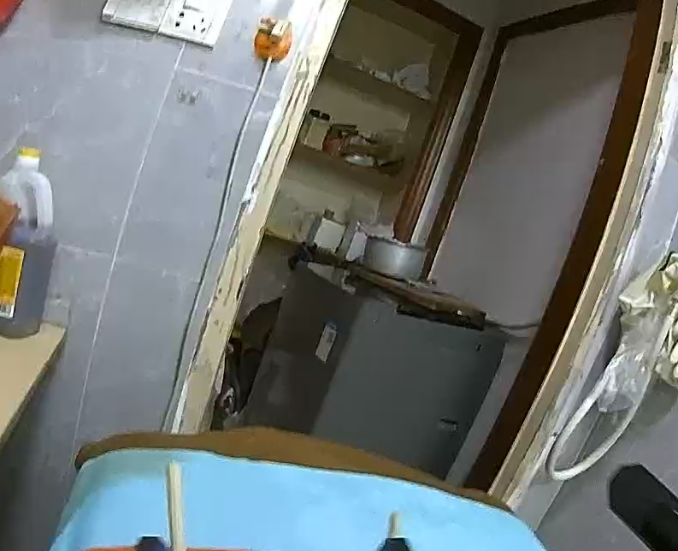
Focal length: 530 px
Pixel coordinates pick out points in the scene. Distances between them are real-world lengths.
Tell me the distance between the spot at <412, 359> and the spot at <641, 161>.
about 76.0 centimetres

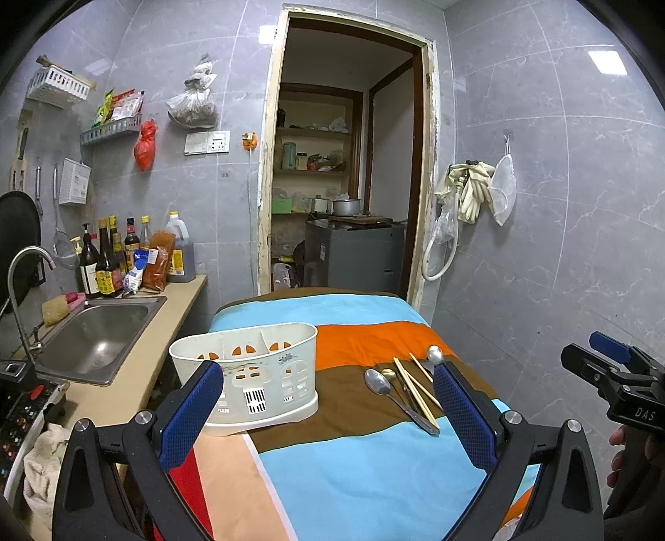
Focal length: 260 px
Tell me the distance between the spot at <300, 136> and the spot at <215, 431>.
about 234.6 centimetres

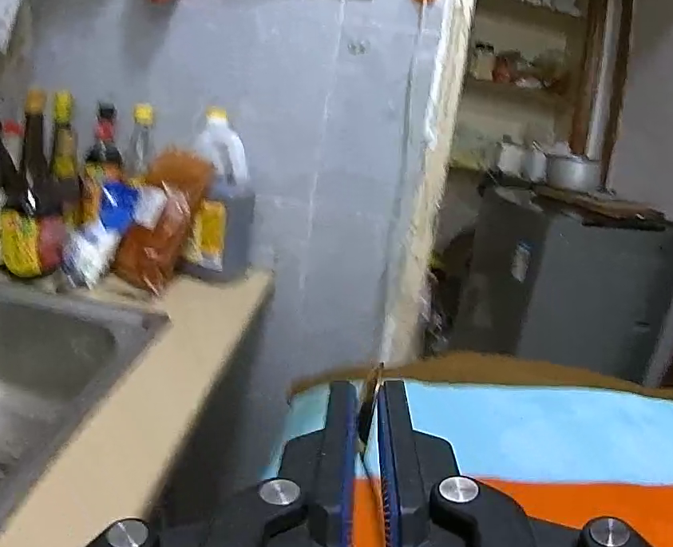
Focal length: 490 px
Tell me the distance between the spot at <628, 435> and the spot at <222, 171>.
about 62.7 centimetres

